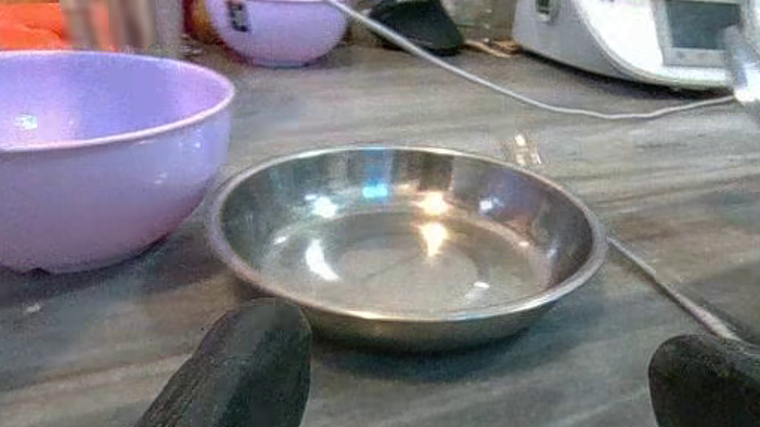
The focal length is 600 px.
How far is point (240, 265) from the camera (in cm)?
20.5
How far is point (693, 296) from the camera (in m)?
0.266
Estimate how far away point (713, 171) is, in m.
0.417
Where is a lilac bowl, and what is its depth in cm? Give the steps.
Pixel: (268, 20)
Edge pixels: (211, 23), (347, 23)
Span in the image = 347 - 211 = 136 px
Actual span ≈ 12.2 cm
Distance from the camera = focal length * actual span / span in the image = 600 * 12.2 / 136 = 53.8 cm
